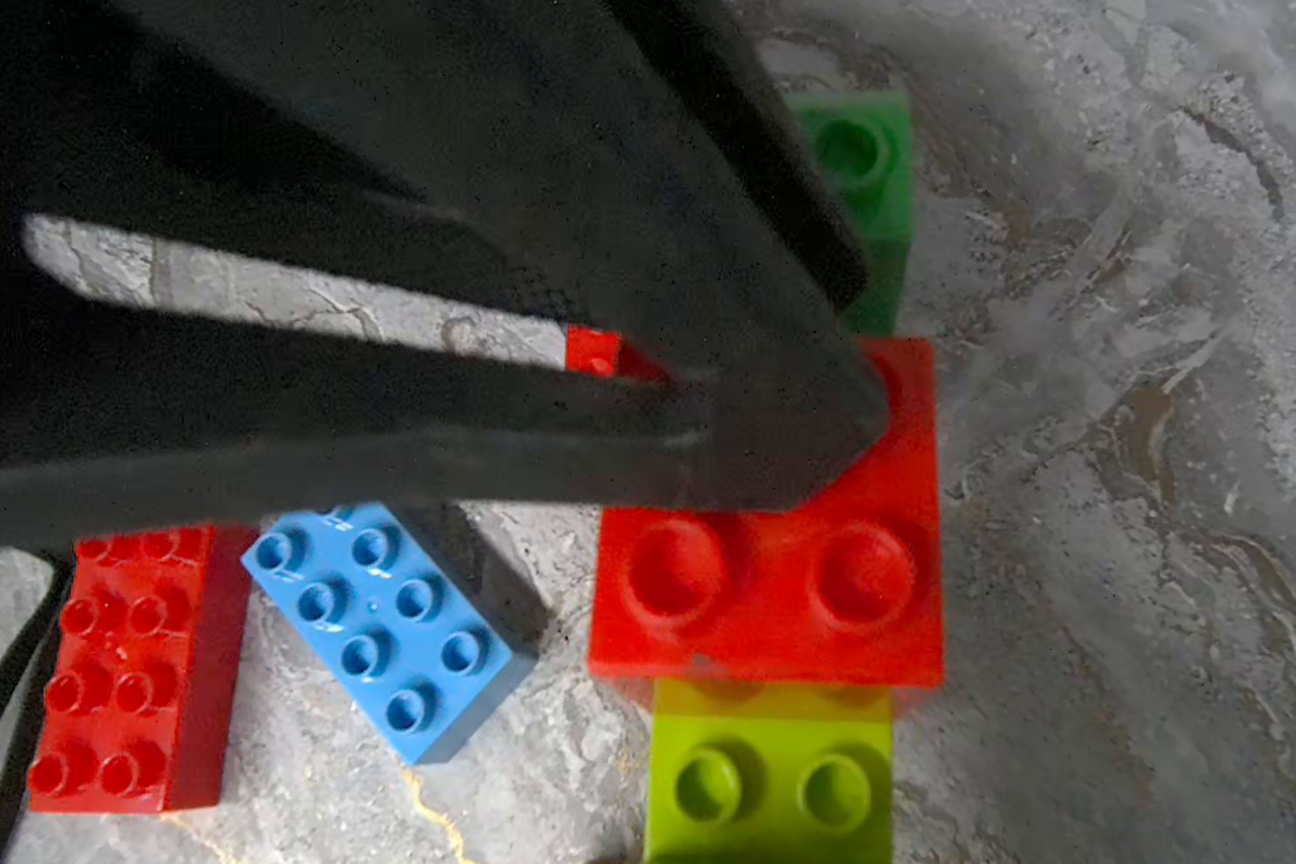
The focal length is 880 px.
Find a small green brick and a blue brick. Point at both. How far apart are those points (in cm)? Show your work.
Small green brick: pixel (858, 124), depth ≈ 10.2 cm
Blue brick: pixel (388, 620), depth ≈ 20.1 cm
Difference in the image plane ≈ 11.9 cm
Depth difference = 20.1 − 10.2 = 9.9 cm
Straight-line distance = √(difference in the image plane² + depth difference²) = √(11.9² + 9.9²) = 15.5 cm
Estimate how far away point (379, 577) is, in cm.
20.3
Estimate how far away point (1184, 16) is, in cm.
25.3
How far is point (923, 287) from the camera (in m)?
0.236
